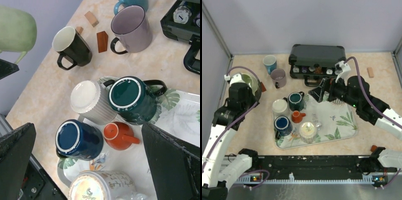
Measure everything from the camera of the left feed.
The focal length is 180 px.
[INFO] gripper approach distance the green mug @ <6, 27> (mm): 233
[INFO] TCP lateral offset to the green mug @ <6, 27> (mm): left: 154
